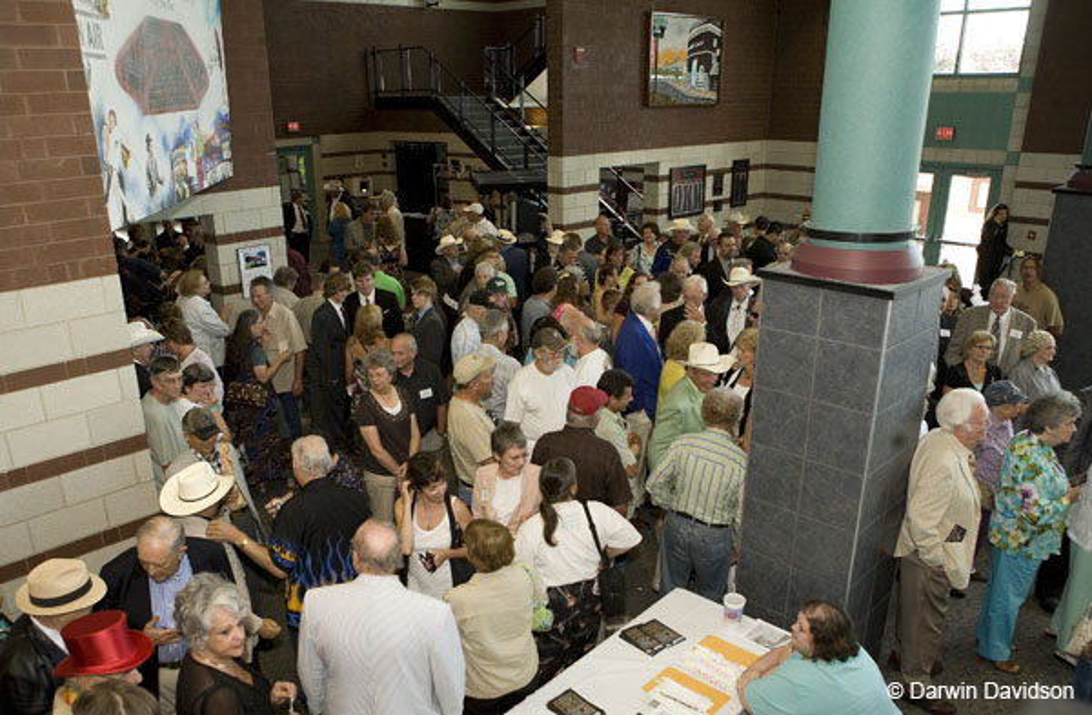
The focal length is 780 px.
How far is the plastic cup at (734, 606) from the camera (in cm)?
408.2
